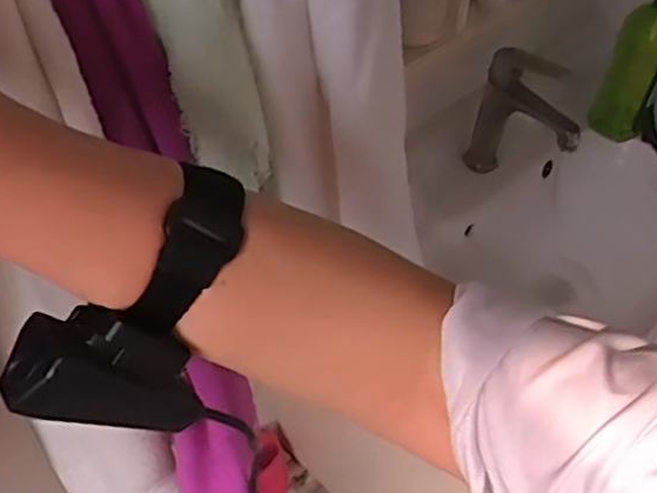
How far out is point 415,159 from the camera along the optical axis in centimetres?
112.1

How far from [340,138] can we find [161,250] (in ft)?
0.685

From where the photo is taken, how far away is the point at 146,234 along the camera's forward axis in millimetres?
235

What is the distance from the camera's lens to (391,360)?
0.280 metres

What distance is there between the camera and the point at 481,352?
27.2cm

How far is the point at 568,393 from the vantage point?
24.9 centimetres

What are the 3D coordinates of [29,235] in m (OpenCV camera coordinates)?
(-0.095, -0.003, 0.220)

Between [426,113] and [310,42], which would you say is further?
[426,113]

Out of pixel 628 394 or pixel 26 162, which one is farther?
pixel 628 394

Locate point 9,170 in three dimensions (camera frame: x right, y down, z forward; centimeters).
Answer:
(-9.9, -2.4, 21.4)

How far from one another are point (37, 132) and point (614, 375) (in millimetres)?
219

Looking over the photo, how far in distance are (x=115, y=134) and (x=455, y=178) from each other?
0.841 meters

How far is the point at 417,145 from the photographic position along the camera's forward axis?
3.610 feet

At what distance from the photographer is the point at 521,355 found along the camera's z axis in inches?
10.64

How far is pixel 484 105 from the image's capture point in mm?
996

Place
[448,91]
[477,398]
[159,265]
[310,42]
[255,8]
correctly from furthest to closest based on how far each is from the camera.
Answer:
1. [448,91]
2. [310,42]
3. [255,8]
4. [477,398]
5. [159,265]

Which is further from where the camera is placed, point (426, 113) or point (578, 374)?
point (426, 113)

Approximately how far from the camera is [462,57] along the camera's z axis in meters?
0.952

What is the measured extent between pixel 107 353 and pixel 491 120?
2.837 ft

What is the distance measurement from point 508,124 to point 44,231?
88.2cm

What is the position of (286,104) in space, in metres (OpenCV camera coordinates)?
(-0.024, -0.081, 0.390)

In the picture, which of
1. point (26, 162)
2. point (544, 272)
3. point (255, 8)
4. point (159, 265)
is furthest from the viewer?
point (544, 272)

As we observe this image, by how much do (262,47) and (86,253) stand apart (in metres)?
0.175
